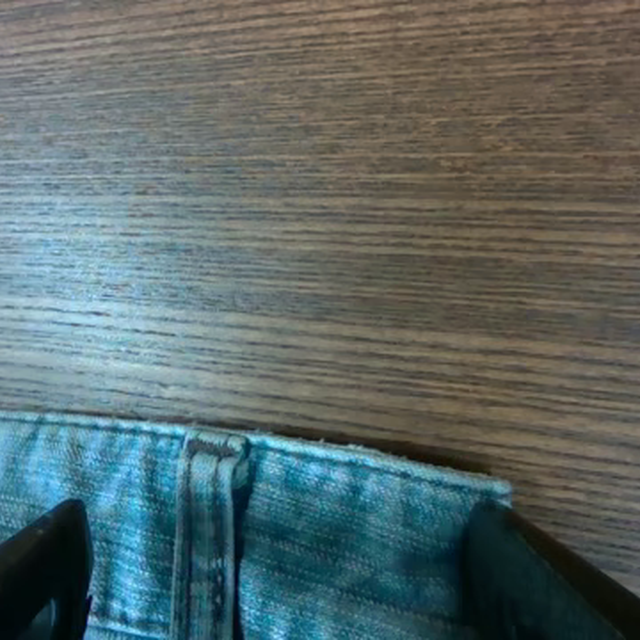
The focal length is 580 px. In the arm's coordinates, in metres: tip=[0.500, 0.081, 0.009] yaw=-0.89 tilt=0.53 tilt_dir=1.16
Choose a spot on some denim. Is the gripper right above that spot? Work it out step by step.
Denim: pixel (272, 536)
Where the gripper would land: (308, 510)
Gap right in the picture ≈ -0.007 m
Gap up in the picture ≈ -0.006 m
Picture right, in the arm's axes = (cos(yaw), sin(yaw)) = (cos(-0.89), sin(-0.89)) = (0.629, -0.777)
Picture up, in the arm's axes = (-sin(yaw), cos(yaw)) = (0.777, 0.629)
Move = gap right × picture right + gap up × picture up = -0.007 × (0.629, -0.777) + (-0.006) × (0.777, 0.629) = (-0.009, 0.002) m
Goal = tip + move = (0.500, 0.081) + (-0.009, 0.002) = (0.491, 0.083) m
Length of the move = √((-0.009)² + 0.002²) = 0.009 m
Lined up (within 0.02 m)? 0.009 < 0.02, so yes
